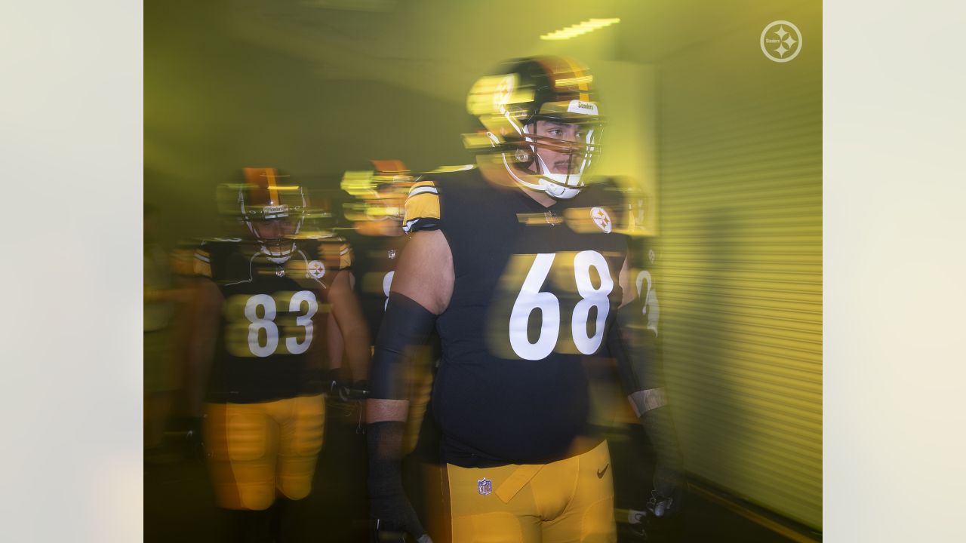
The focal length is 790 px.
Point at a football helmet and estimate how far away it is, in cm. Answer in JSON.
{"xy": [532, 105], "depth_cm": 174.5}
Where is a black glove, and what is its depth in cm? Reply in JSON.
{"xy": [390, 484], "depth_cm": 166.8}
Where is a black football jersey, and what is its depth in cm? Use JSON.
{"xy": [517, 314], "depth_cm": 175.4}
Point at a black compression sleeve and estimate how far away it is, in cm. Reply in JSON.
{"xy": [397, 345], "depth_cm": 168.4}
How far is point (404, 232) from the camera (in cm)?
166.1
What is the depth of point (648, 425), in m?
1.859
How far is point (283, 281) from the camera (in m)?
1.637
